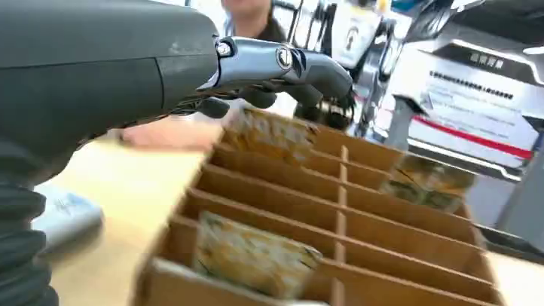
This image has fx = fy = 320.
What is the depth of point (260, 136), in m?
0.224
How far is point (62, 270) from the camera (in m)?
0.224
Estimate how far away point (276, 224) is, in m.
0.189
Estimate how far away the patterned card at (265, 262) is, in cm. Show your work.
True size ≈ 5.6 cm
Endpoints: (196, 239), (310, 277)
Apparent size = √((310 − 196)² + (277 − 239)²) = 120 px
Distance = focal length × true size ÷ apparent size = 320 × 5.6 ÷ 120 = 14.9 cm
